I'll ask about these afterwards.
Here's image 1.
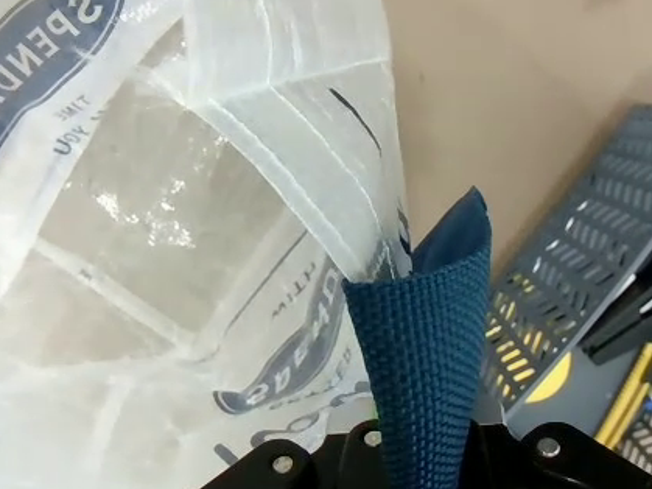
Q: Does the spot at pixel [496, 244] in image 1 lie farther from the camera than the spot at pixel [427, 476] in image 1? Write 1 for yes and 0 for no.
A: 1
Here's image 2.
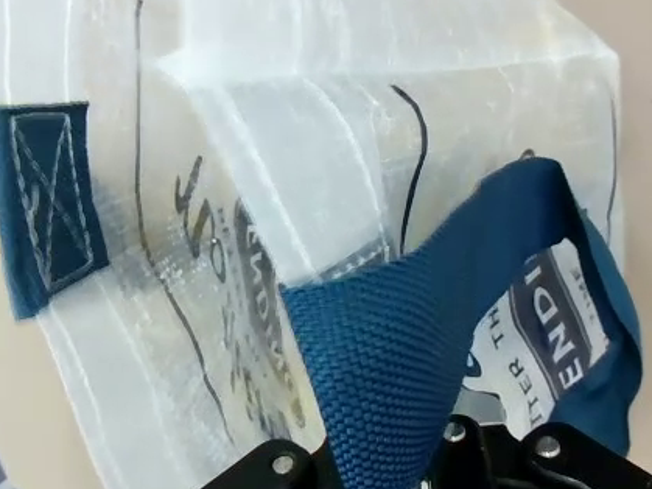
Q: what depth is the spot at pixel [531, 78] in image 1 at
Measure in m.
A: roughly 0.363 m
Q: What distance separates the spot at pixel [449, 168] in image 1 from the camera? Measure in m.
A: roughly 0.378 m
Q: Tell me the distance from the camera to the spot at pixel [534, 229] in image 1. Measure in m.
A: roughly 0.394 m
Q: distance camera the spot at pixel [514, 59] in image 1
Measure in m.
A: roughly 0.359 m
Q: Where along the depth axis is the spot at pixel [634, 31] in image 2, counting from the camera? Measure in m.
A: roughly 0.289 m
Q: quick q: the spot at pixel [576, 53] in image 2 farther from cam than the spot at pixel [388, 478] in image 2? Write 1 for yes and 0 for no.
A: 1
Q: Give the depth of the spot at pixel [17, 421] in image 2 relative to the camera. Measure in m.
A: roughly 0.570 m
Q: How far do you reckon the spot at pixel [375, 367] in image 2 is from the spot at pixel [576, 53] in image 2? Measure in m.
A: roughly 0.278 m
